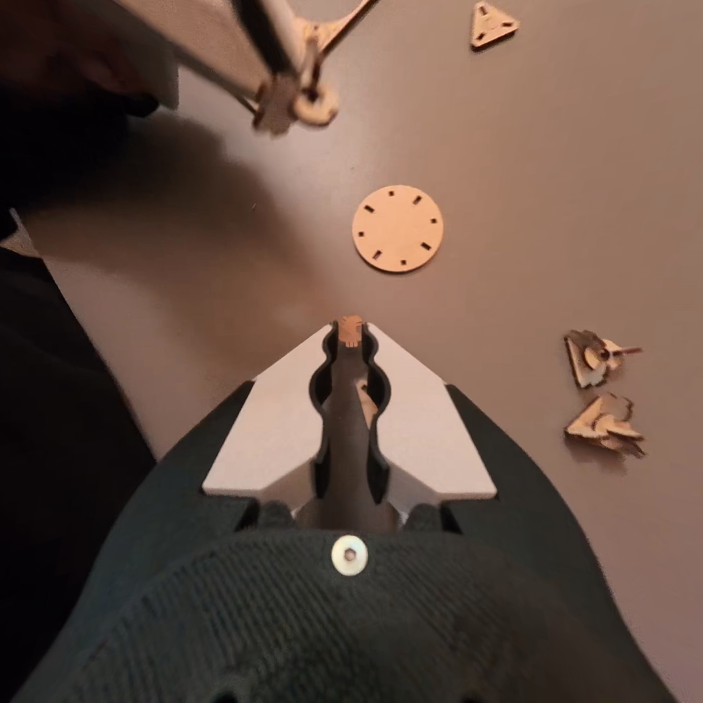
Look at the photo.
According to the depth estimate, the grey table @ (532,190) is 17.5 centimetres from the camera.
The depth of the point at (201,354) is 17.7 centimetres.
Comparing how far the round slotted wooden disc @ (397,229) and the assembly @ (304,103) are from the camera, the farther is the round slotted wooden disc.
